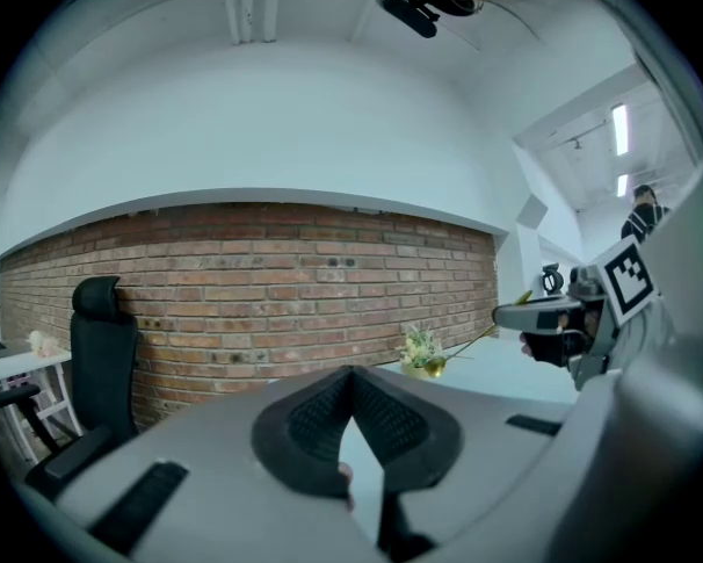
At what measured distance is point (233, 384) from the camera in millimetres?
533

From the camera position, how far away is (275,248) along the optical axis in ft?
2.060

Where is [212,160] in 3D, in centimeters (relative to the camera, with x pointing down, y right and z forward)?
(-42.4, -48.9, 44.6)

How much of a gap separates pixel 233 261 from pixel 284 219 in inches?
9.92

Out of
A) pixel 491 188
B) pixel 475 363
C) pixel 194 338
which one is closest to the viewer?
pixel 194 338

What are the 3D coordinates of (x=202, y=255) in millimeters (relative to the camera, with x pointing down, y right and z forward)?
(-96, -564, 543)

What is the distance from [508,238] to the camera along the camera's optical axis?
92.1cm

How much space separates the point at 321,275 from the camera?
672 mm

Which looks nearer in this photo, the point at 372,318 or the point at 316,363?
the point at 316,363

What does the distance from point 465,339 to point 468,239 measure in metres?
0.598

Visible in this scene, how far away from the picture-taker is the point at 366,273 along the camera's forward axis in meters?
0.725

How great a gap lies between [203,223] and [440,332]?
1.171 meters

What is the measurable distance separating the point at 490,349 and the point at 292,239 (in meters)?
1.051

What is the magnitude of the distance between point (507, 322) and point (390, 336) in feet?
1.996

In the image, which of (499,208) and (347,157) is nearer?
(347,157)

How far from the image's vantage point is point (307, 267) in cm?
65.8

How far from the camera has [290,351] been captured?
61.1 centimetres

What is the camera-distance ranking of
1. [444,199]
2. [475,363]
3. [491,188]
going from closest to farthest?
[475,363] < [444,199] < [491,188]

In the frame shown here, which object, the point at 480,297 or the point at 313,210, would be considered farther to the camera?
the point at 480,297

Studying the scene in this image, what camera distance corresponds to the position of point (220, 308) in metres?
0.552

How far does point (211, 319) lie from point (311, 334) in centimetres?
38.0

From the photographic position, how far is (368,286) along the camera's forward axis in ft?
2.376

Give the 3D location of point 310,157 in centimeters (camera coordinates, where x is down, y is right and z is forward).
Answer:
(-45.0, -15.0, 54.7)
